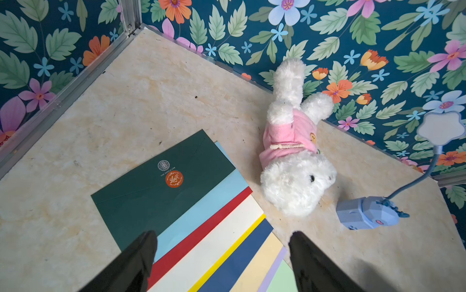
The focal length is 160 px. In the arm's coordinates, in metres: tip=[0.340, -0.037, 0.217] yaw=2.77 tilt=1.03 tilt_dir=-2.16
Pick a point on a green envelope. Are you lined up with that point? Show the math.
Green envelope: at (138, 204)
Where the gripper would land if it went straight down: (182, 244)
Offset right in the picture ≈ -0.078 m
Offset up in the picture ≈ 0.053 m
Picture right, in the arm's axes = (cos(yaw), sin(yaw)) = (cos(2.77), sin(2.77)) = (-0.932, 0.363)
Picture up, in the arm's axes = (-sin(yaw), cos(yaw)) = (-0.363, -0.932)
Move = offset right × picture right + offset up × picture up = -0.078 × (-0.932, 0.363) + 0.053 × (-0.363, -0.932) = (0.053, -0.078) m
Goal = tip + move = (0.340, -0.037) + (0.053, -0.078) = (0.393, -0.115) m
Length of the move = √(0.053² + (-0.078)²) = 0.094 m
Lined up (within 0.02 m)? 0.094 ≥ 0.02, so no
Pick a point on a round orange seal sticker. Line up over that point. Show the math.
Round orange seal sticker: at (173, 178)
Where the gripper would land if it went straight down: (182, 244)
Offset right in the picture ≈ -0.029 m
Offset up in the picture ≈ 0.098 m
Picture right, in the arm's axes = (cos(yaw), sin(yaw)) = (cos(2.77), sin(2.77)) = (-0.932, 0.363)
Picture up, in the arm's axes = (-sin(yaw), cos(yaw)) = (-0.363, -0.932)
Move = offset right × picture right + offset up × picture up = -0.029 × (-0.932, 0.363) + 0.098 × (-0.363, -0.932) = (-0.009, -0.102) m
Goal = tip + move = (0.340, -0.037) + (-0.009, -0.102) = (0.331, -0.139) m
Length of the move = √((-0.009)² + (-0.102)²) = 0.102 m
Lined up to begin with (within 0.02 m)? 0.102 ≥ 0.02, so no
